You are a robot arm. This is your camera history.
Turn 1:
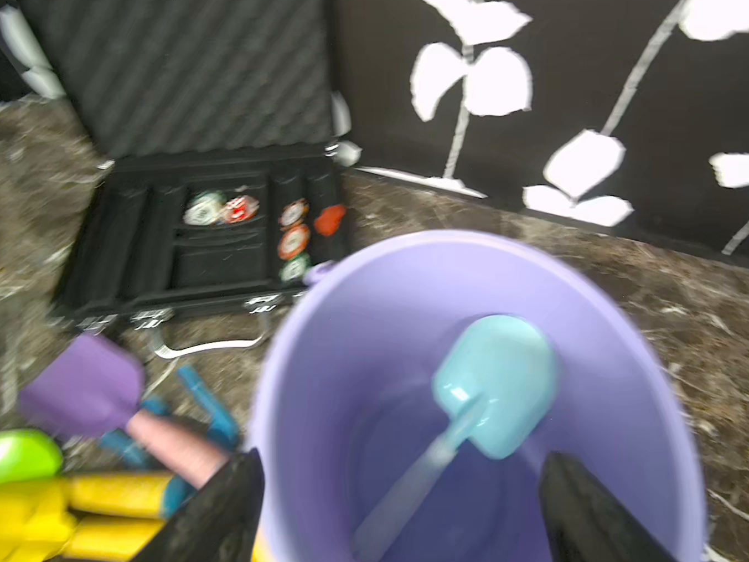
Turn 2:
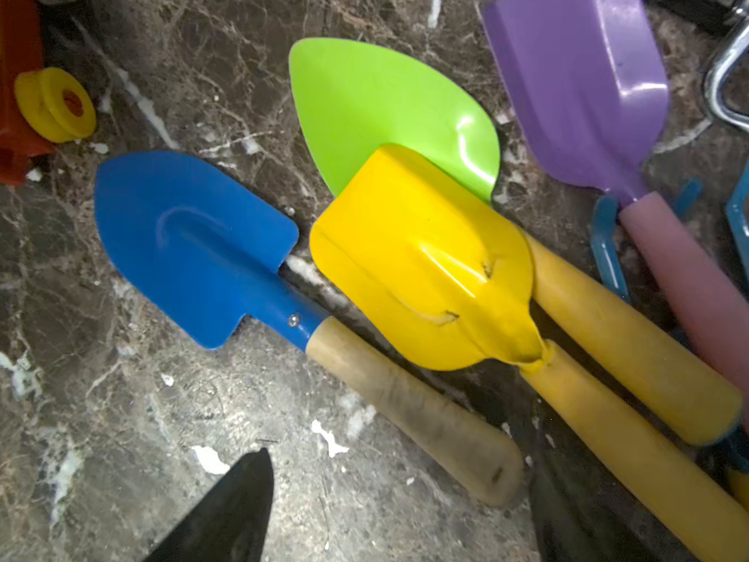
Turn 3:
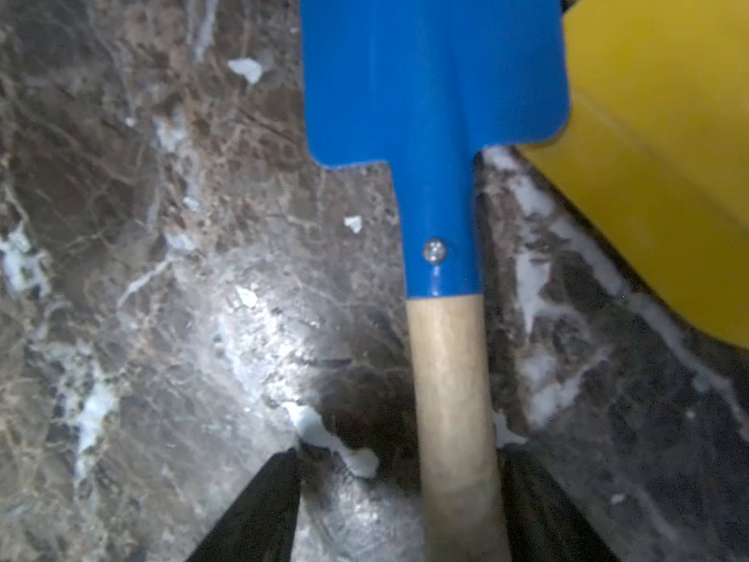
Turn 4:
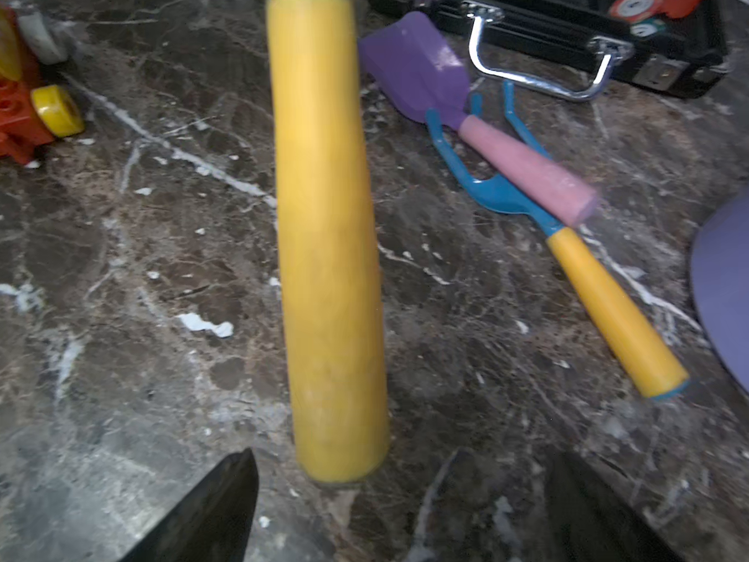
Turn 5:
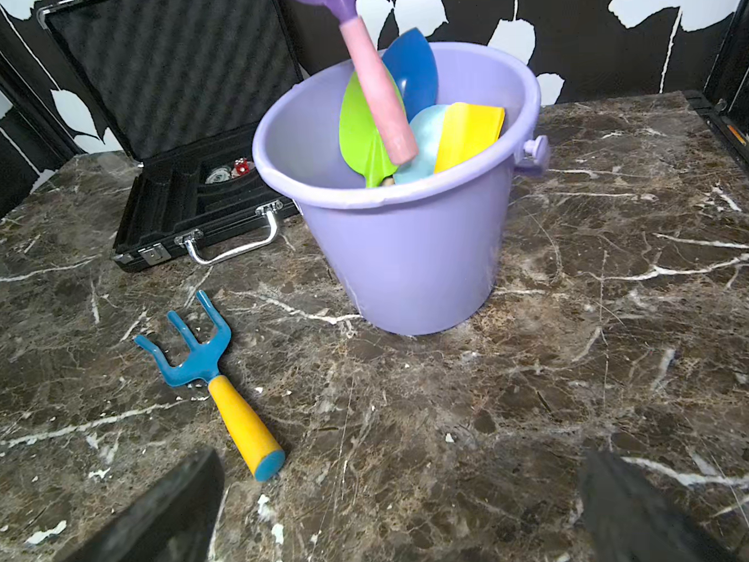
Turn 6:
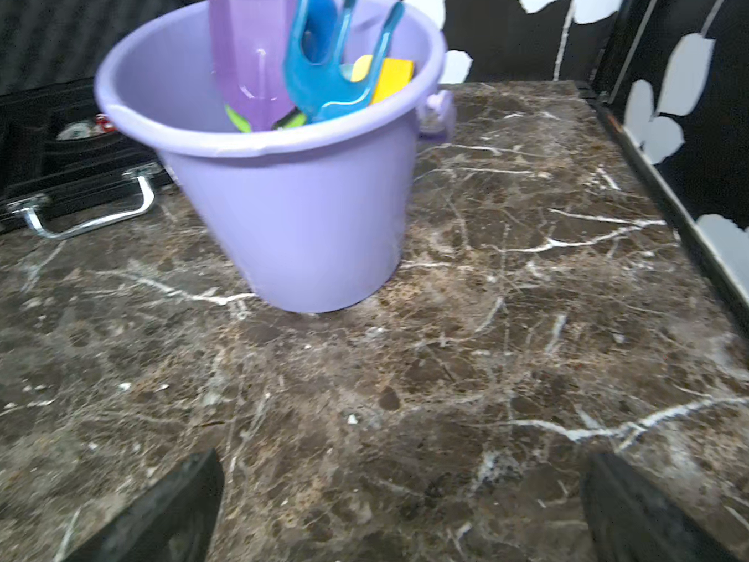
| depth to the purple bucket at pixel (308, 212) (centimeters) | 22.1 |
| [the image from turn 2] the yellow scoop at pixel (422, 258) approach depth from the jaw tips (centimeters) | 6.5 |
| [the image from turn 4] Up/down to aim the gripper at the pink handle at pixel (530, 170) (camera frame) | up |
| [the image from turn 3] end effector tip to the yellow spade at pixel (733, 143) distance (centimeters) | 9.9 |
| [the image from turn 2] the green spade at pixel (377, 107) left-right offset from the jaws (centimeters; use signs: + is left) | +1.0 |
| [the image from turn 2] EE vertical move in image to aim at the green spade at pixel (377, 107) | up |
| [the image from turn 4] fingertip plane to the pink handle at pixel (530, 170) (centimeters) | 16.9 |
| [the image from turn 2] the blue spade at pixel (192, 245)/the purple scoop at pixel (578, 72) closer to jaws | blue spade |
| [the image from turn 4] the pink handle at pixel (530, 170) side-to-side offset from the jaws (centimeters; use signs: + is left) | -8.2 |
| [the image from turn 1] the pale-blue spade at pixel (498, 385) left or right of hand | right |
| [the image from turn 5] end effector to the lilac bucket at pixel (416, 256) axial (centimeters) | 16.9 |
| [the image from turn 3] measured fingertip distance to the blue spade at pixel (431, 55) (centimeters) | 9.2 |
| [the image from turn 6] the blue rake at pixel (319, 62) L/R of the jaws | left |
